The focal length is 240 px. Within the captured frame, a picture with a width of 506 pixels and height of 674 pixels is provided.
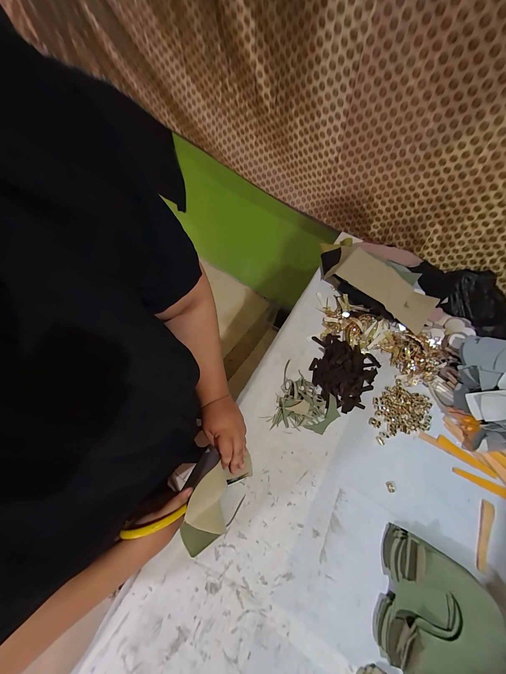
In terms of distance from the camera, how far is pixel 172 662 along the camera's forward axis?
36.4 centimetres

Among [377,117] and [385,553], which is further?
[377,117]

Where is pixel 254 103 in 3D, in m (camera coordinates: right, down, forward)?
(0.003, -0.694, 0.701)

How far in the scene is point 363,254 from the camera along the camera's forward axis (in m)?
0.620

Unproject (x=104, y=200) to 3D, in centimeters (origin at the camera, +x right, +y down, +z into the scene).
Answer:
(-43.6, -40.2, 69.4)

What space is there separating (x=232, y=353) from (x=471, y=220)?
43.86 inches

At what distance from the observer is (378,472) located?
469mm

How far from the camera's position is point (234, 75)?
2.231 ft

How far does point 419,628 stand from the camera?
0.362m

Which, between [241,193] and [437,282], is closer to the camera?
[437,282]

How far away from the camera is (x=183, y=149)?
100.4 cm

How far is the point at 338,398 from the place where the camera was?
1.713 feet

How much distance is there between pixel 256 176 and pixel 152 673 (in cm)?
121.7

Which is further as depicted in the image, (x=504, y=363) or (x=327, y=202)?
(x=327, y=202)

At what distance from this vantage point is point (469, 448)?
0.490m

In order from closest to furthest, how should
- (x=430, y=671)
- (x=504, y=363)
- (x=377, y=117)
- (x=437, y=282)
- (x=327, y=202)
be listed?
(x=430, y=671)
(x=504, y=363)
(x=377, y=117)
(x=437, y=282)
(x=327, y=202)

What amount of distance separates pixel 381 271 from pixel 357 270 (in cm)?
7.2

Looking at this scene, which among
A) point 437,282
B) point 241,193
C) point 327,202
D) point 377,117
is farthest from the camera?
point 241,193

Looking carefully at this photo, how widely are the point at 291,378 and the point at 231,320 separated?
39.50 inches

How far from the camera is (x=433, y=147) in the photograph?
53.0 centimetres

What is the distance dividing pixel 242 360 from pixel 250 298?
41.5 cm

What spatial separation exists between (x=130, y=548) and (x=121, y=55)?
1421 millimetres

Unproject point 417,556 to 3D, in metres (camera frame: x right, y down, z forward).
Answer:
(0.276, 0.369, 0.396)
